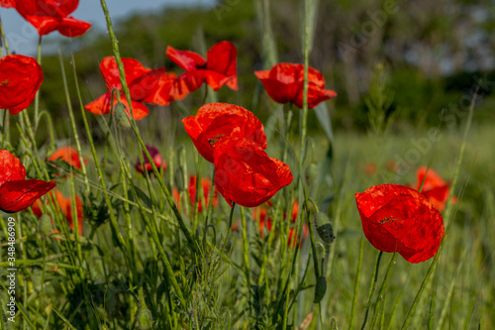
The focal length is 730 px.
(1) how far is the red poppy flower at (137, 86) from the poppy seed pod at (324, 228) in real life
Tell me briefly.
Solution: Estimated: 18.6 centimeters.
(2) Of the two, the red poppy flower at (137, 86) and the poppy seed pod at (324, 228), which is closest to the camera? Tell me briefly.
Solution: The poppy seed pod, it seems.
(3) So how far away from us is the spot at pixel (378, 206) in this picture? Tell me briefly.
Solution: The camera is 48.0 centimeters from the spot at pixel (378, 206).
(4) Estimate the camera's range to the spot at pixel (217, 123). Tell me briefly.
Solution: 47.1 centimeters, roughly.
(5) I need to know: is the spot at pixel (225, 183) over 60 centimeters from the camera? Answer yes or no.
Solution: No.
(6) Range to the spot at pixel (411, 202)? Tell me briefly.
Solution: Close to 46.4 centimeters.
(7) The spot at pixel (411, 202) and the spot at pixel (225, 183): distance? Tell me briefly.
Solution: Around 12.1 centimeters, point to point.
